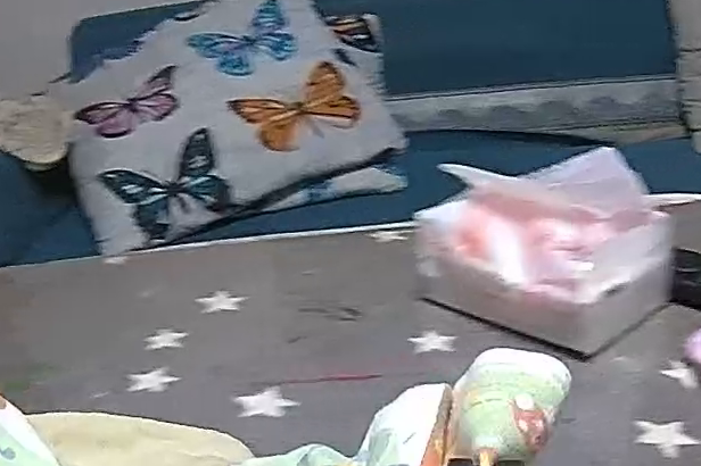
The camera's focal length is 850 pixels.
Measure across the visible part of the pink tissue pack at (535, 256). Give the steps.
True span: about 14.4 cm
Endpoints: (418, 269), (671, 243)
Span in the image = sqrt((671 - 418)^2 + (269 - 243)^2) = 254 px
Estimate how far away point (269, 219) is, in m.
1.49
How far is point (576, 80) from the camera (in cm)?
186.3
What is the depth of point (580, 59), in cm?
185.1
